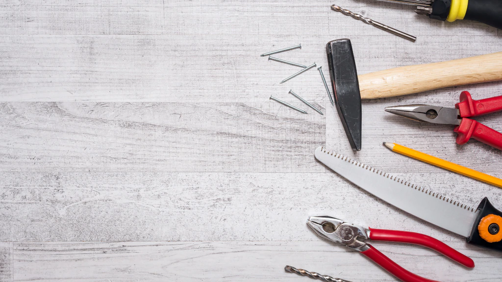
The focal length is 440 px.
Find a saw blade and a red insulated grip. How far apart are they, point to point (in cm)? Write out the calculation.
Saw blade: at (402, 194), depth ≈ 40.7 cm
Red insulated grip: at (420, 242), depth ≈ 39.5 cm
Difference in the image plane ≈ 4.4 cm
Depth difference = 40.7 − 39.5 = 1.2 cm
Straight-line distance = √(difference in the image plane² + depth difference²) = √(4.4² + 1.2²) = 4.6 cm
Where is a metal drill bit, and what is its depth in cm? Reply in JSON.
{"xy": [374, 23], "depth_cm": 41.4}
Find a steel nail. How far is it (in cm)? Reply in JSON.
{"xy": [326, 85], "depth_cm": 41.5}
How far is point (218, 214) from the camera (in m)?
0.416
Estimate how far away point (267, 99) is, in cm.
41.7
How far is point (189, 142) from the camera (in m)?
0.417
